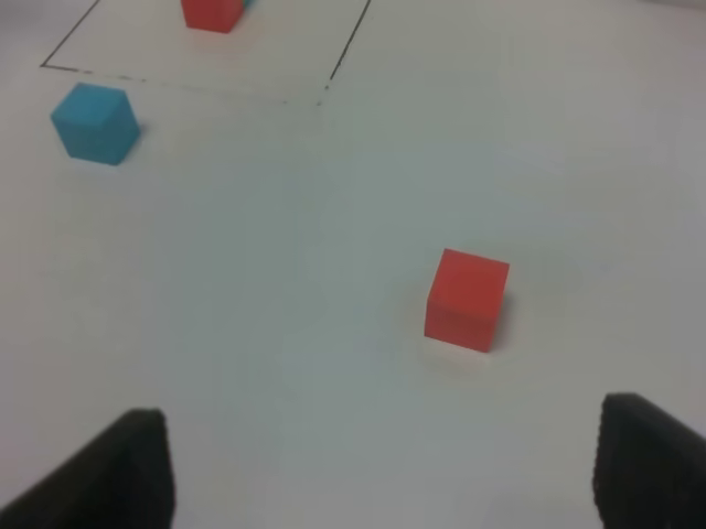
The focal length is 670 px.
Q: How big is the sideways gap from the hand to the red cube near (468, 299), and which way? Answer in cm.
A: 6.7 to the right
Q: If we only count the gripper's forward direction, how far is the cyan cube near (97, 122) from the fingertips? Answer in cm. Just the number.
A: 37.3
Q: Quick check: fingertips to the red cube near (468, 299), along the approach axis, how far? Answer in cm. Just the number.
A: 23.6
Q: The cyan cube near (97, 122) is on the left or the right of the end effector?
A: left
